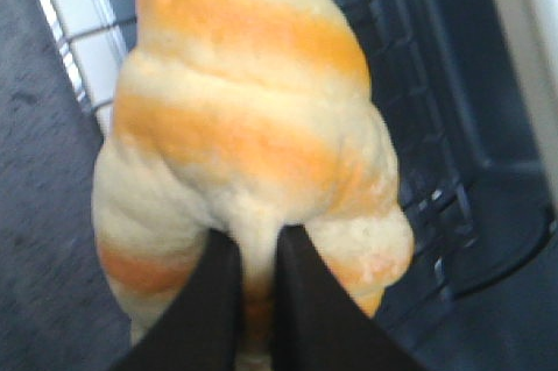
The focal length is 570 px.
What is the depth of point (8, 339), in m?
0.226
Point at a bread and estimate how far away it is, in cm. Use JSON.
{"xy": [249, 132], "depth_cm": 11.3}
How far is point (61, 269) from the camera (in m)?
0.242
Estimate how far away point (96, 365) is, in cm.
24.5
